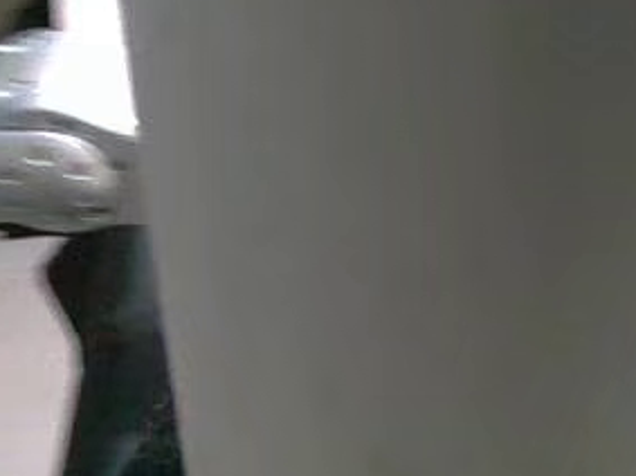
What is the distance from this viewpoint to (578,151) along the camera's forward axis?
45 mm

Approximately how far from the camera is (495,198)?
0.046 meters

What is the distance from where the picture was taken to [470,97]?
4.5cm

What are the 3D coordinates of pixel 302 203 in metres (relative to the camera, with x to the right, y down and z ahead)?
(-0.001, -0.002, 0.051)

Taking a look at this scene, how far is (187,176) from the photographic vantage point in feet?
0.183

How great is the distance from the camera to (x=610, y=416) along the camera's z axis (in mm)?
49

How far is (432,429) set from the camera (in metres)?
0.051

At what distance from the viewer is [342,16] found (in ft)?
0.153

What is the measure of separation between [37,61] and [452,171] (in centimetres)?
22.2

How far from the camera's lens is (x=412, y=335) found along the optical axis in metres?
0.050

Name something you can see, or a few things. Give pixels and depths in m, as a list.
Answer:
- leg (549, 261): 0.047 m

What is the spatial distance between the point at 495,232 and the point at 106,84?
0.715 feet

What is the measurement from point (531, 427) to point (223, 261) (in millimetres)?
21

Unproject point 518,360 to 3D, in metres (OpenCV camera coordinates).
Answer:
(0.011, 0.007, 0.049)
